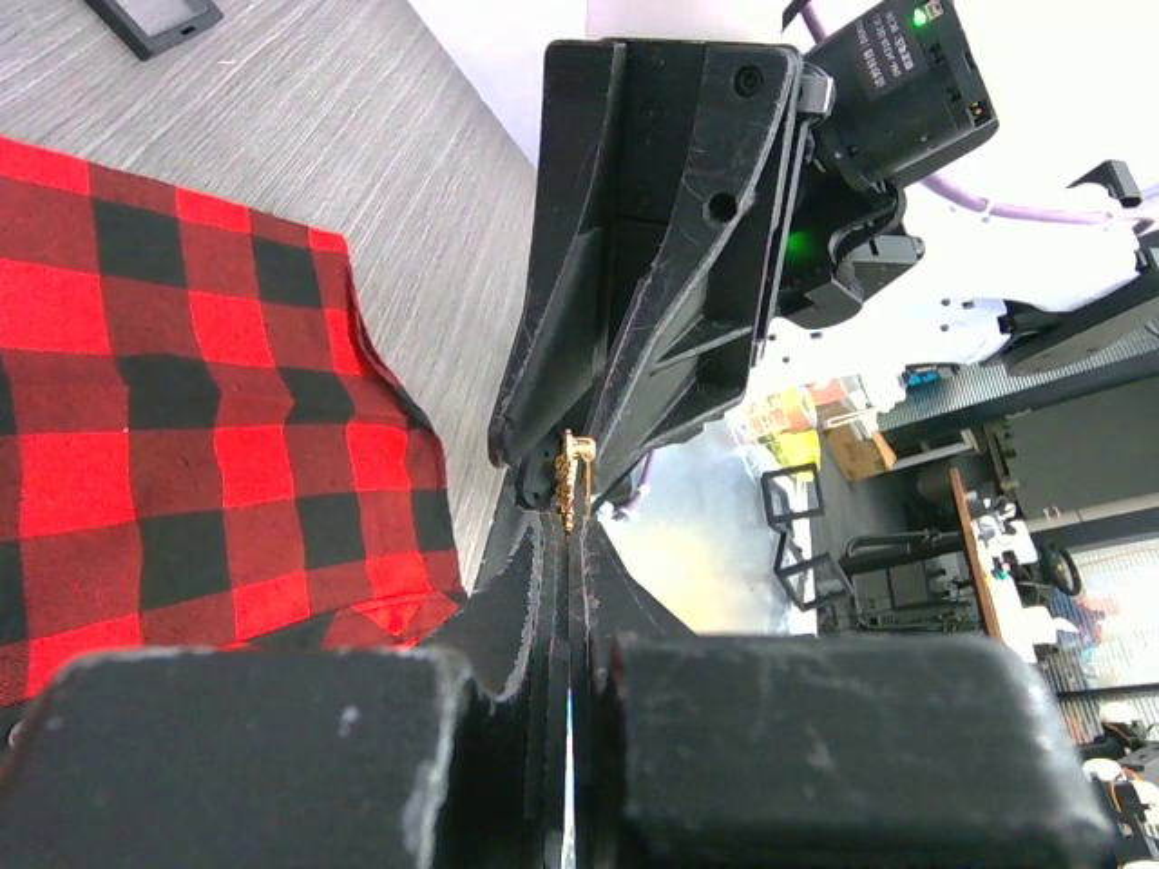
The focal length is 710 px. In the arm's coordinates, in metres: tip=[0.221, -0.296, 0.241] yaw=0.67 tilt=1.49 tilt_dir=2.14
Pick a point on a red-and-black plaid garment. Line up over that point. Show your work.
Red-and-black plaid garment: pixel (165, 417)
Spot straight below the gripper: (104, 683)
Error right in the image ≈ -0.014 m (measured in the arm's xy plane; from this camera angle, the point appears right of the landing spot)
Error up in the image ≈ 0.113 m
Image right, in the arm's axes = (cos(yaw), sin(yaw)) = (cos(0.67), sin(0.67)) = (0.784, 0.621)
Image up, in the arm's axes = (-sin(yaw), cos(yaw)) = (-0.621, 0.784)
Move = error right · image right + error up · image up = -0.014 · (0.784, 0.621) + 0.113 · (-0.621, 0.784) = (-0.081, 0.080) m
Goal = tip + move = (0.221, -0.296) + (-0.081, 0.080) = (0.140, -0.216) m
Distance to move = √((-0.081)² + 0.080²) = 0.114 m
Already lined up (within 0.02 m)? 0.114 ≥ 0.02, so no
